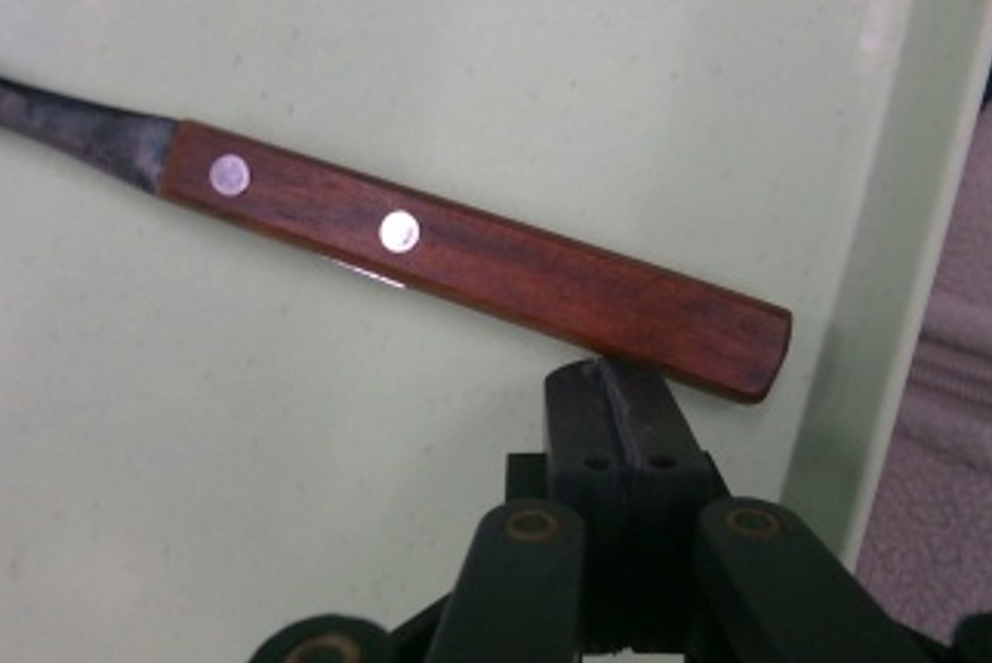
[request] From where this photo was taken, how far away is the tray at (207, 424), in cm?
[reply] I'd say 12.2 cm.
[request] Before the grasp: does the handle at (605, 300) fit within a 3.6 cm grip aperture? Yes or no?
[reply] yes
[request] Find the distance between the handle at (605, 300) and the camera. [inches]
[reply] It's roughly 4.0 in from the lens.
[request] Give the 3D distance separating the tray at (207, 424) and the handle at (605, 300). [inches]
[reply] ~3.0 in
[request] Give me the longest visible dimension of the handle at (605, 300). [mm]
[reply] 109 mm end to end.
